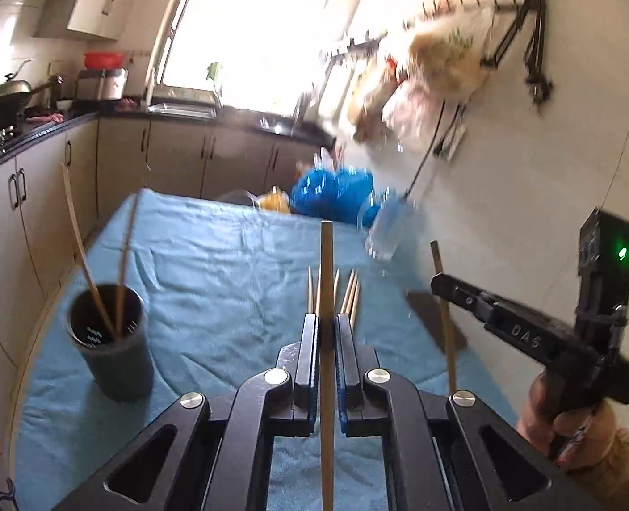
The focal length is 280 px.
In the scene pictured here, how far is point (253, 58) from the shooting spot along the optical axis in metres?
1.618

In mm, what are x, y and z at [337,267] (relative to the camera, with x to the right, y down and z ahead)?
(49, 25, 575)

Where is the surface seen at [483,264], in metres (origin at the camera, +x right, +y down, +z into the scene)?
(0.415, 0.024, 0.584)

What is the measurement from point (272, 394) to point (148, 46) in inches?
88.96

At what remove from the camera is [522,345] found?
112mm

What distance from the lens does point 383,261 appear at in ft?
2.163

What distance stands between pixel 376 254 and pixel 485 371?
1.265ft

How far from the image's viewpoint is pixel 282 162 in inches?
60.05

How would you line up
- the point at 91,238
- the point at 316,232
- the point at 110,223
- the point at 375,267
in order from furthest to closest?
the point at 91,238
the point at 316,232
the point at 375,267
the point at 110,223

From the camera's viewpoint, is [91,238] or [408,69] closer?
[408,69]

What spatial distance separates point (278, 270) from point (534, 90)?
73.6 cm

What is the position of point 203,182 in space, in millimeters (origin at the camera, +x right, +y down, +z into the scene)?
(-652, -423, 1467)

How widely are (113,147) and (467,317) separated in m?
1.830

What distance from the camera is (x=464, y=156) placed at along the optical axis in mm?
652

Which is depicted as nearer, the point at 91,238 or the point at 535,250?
the point at 535,250

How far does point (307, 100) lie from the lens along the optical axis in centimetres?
175.9

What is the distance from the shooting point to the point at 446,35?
18.85 inches

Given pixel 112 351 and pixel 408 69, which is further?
pixel 408 69

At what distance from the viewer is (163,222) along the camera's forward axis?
500 millimetres

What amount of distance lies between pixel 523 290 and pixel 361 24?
1812mm

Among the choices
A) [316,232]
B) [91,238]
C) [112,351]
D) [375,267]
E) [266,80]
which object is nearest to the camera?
[112,351]

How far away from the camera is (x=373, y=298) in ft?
1.700

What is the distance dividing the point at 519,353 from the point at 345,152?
49.16 inches
